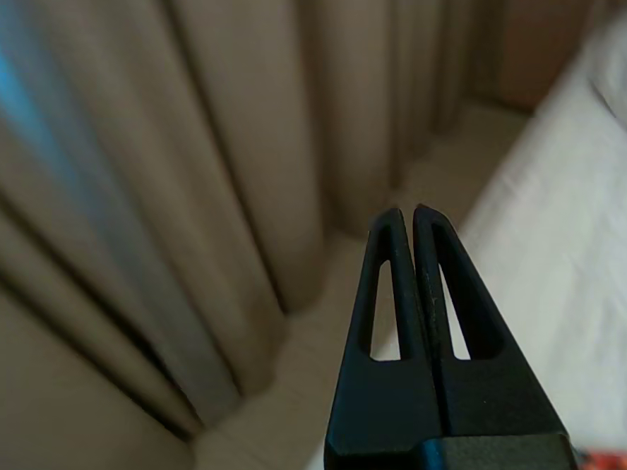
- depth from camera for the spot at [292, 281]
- 1.31 m
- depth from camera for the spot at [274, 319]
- 1.29 m
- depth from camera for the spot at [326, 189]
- 1.37 m
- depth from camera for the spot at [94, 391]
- 0.87 m
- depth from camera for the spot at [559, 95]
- 1.18 m
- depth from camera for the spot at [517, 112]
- 2.09 m
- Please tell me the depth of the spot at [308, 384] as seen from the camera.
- 1.35 m
